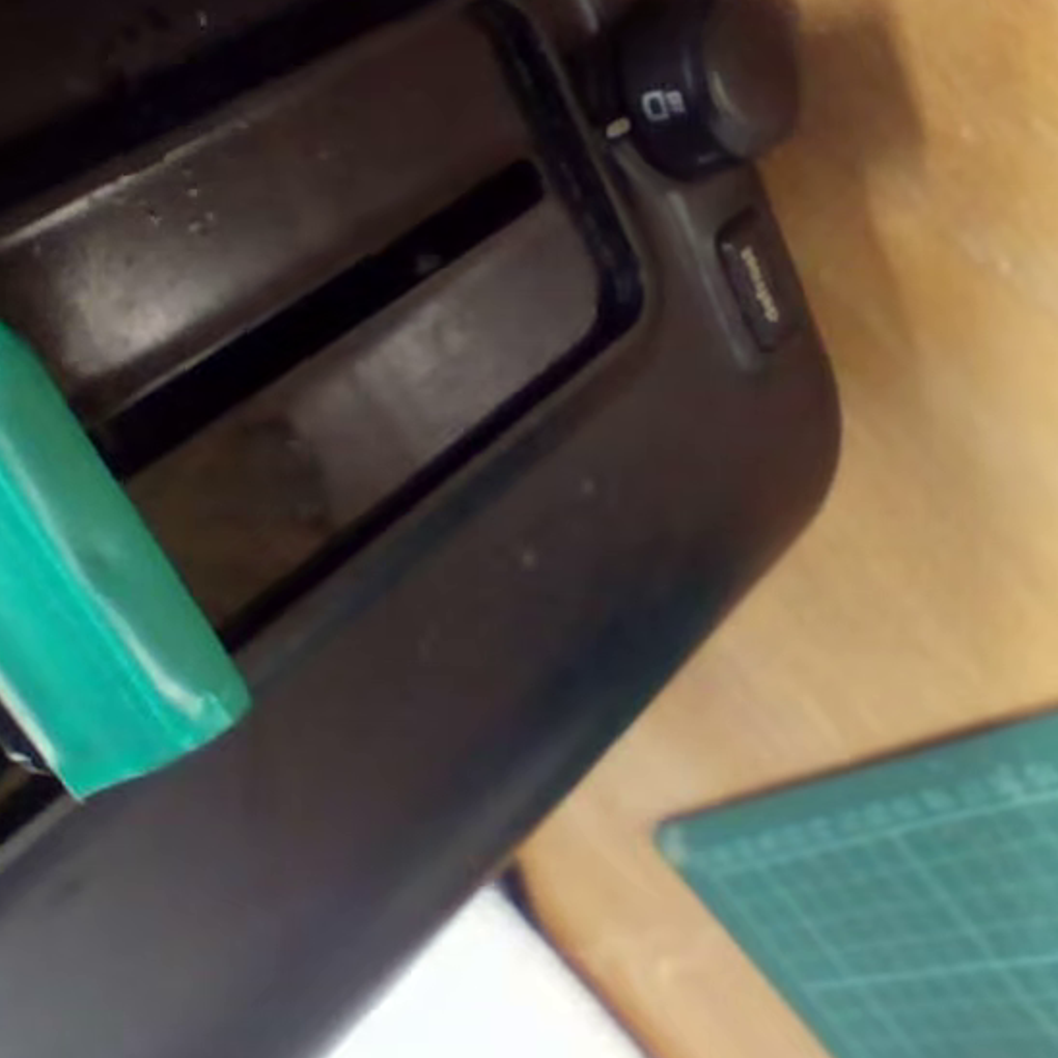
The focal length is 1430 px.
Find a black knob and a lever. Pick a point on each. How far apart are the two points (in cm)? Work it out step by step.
Black knob: pixel (701, 80), depth ≈ 27.3 cm
Lever: pixel (18, 545), depth ≈ 16.6 cm
Gap in the image plane ≈ 11.6 cm
Depth gap = 27.3 - 16.6 = 10.7 cm
Total distance = √(gap in the image plane² + depth gap²) = √(11.6² + 10.7²) = 15.8 cm
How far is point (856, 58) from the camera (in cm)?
32.9
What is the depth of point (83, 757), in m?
0.181
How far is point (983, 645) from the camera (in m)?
0.407
